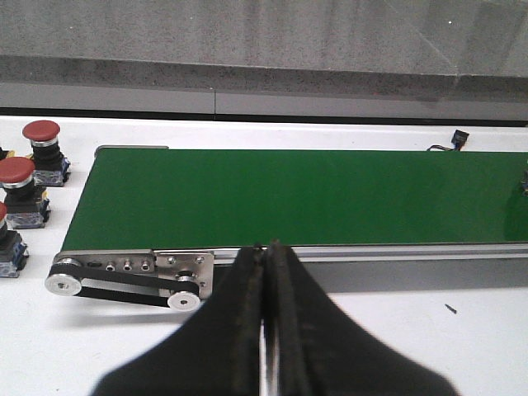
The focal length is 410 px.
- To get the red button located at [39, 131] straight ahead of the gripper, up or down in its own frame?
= down
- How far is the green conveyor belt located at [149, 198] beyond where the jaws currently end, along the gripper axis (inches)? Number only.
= 10.8
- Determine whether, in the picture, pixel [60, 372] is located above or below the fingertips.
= below
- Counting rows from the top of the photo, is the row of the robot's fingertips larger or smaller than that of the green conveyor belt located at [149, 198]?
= larger
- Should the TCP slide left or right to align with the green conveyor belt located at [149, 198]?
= left
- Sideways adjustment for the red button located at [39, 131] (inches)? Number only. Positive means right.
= -9.8
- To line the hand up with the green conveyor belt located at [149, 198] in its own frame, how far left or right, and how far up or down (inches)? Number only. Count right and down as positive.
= [-4.3, 3.4]
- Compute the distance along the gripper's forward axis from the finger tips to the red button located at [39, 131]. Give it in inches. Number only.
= 14.1
